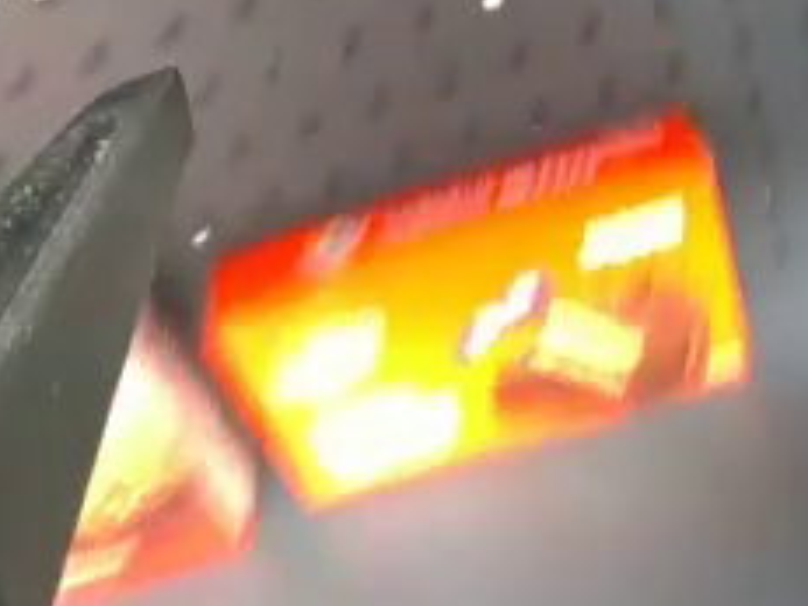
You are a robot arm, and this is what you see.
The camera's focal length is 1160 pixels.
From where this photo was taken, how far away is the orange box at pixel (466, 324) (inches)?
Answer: The orange box at pixel (466, 324) sits about 15.7 inches away.
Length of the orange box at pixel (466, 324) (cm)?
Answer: About 17.7 centimetres, I think.
